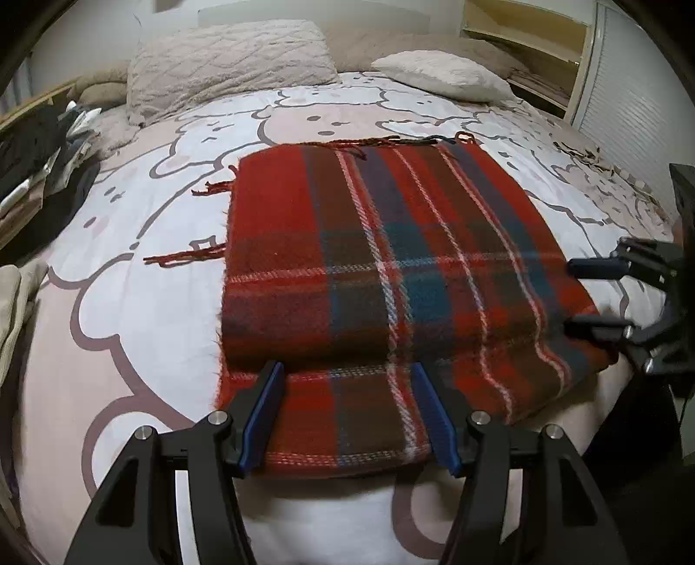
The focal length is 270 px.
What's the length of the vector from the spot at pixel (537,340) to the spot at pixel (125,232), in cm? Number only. 38.0
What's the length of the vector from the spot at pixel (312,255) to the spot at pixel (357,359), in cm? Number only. 5.6
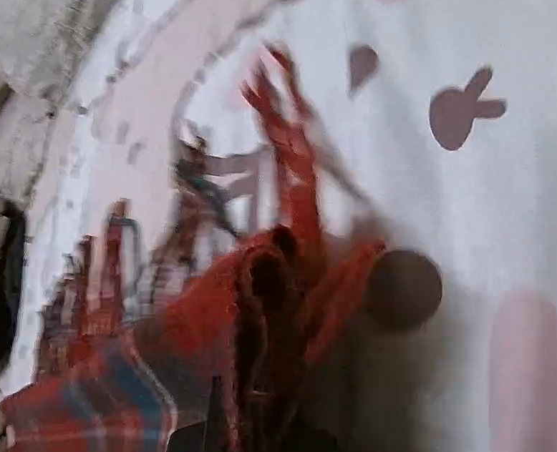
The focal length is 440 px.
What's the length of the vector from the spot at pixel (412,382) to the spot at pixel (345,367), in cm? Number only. 2.4
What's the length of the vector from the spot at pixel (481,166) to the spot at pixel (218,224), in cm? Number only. 12.7
